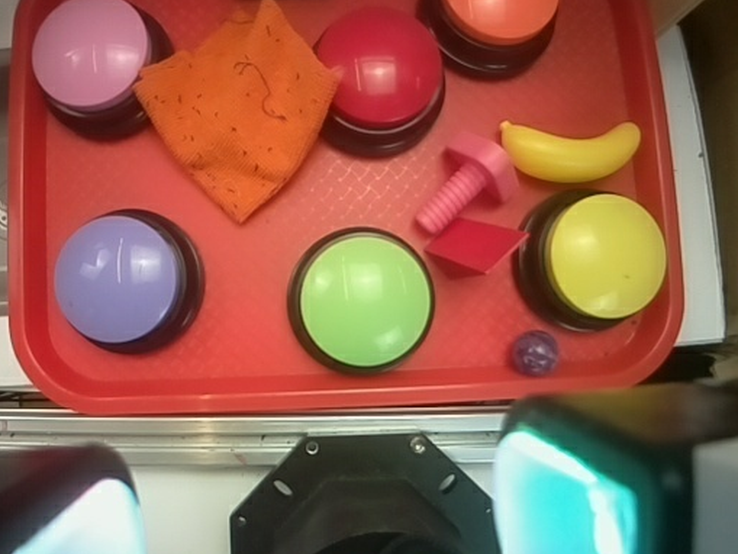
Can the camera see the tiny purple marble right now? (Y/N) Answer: Y
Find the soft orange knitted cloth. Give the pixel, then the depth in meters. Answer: column 242, row 103, 0.267 metres
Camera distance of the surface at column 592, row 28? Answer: 0.331 metres
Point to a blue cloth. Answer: not in frame
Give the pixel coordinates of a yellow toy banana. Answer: column 573, row 151
